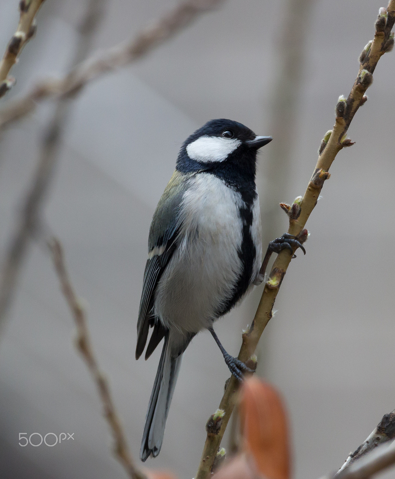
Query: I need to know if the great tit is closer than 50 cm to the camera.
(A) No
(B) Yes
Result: (B)
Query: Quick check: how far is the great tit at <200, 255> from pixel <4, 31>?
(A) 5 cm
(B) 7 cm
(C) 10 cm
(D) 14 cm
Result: (C)
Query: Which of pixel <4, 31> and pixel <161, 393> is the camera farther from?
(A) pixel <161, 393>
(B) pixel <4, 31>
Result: (A)
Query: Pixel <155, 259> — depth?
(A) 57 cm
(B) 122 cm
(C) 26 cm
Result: (C)
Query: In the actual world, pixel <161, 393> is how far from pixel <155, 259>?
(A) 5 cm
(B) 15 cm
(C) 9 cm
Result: (A)
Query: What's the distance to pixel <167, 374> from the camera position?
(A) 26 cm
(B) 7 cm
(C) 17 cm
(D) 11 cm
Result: (A)
